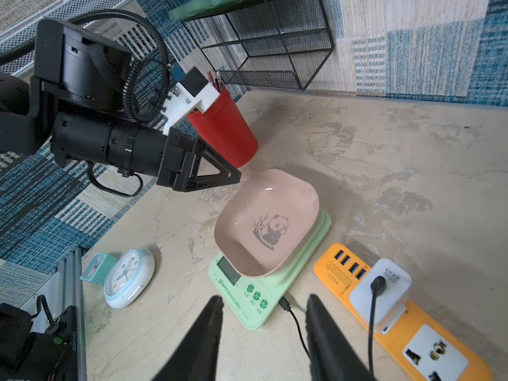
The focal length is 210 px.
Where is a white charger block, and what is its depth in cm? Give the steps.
Position in the image: (391, 300)
Edges: (363, 319), (404, 271)
Size in the image = √((404 - 363)² + (319 - 271)²) = 63 px
Physical size ≈ 5.2 cm
Distance = focal length · physical size / size in the image = 210 · 5.2 / 63 = 17.3 cm
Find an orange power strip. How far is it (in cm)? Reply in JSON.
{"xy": [341, 277], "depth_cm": 25.3}
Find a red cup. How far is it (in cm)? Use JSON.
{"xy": [222, 127], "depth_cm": 45.4}
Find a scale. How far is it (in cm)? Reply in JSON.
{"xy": [252, 295], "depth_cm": 30.3}
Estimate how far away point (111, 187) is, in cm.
65.8
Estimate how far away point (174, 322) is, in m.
0.35
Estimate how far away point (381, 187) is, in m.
0.33
